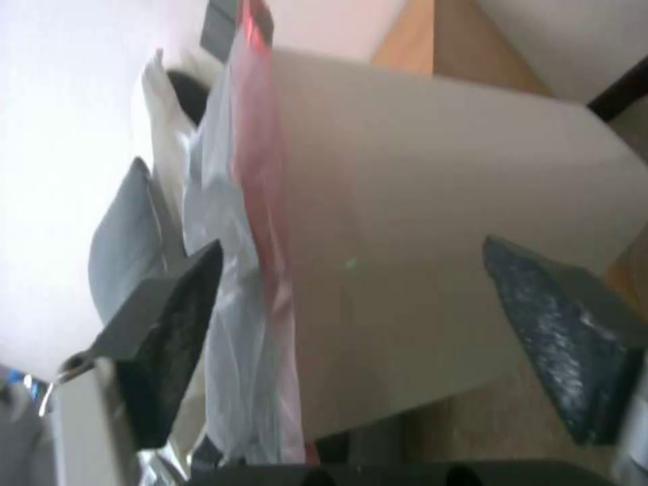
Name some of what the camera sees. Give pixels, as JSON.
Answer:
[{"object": "trash can", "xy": [418, 222]}]

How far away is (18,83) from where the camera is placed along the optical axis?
36.37 inches

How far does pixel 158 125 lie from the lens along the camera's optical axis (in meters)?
0.76

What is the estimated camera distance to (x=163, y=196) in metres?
0.76

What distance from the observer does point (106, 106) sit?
0.92m

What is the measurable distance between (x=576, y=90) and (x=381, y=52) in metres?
0.40

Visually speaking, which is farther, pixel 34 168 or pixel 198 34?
pixel 34 168

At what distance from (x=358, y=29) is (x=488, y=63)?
26.3 centimetres

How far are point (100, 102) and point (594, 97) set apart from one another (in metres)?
1.20

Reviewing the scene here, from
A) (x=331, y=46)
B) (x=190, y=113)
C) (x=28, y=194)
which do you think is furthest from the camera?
(x=28, y=194)

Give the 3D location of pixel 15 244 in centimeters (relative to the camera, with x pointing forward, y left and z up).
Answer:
(149.9, 142.9, -0.8)

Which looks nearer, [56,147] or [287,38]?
[287,38]

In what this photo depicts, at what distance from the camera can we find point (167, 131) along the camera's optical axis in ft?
2.51

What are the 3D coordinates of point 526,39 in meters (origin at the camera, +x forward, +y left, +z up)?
(0.609, -0.381, 0.287)

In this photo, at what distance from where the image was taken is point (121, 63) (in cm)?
82.0

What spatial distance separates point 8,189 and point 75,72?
729 mm

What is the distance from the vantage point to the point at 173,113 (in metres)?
0.78

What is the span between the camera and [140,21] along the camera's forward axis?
742mm
